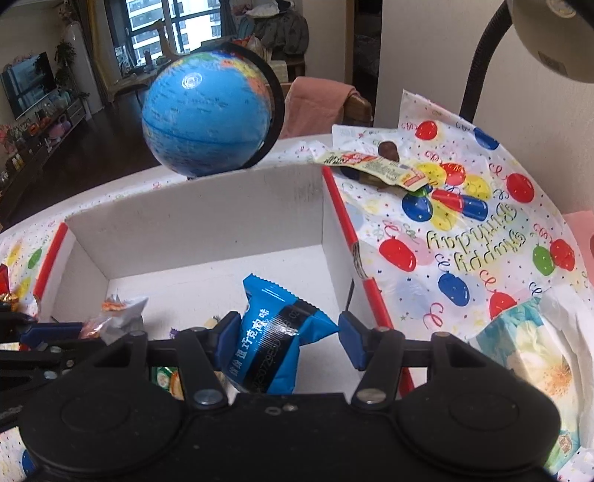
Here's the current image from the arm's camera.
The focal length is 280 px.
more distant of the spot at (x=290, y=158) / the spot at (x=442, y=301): the spot at (x=290, y=158)
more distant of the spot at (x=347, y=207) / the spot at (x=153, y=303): the spot at (x=347, y=207)
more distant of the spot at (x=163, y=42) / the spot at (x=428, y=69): the spot at (x=163, y=42)
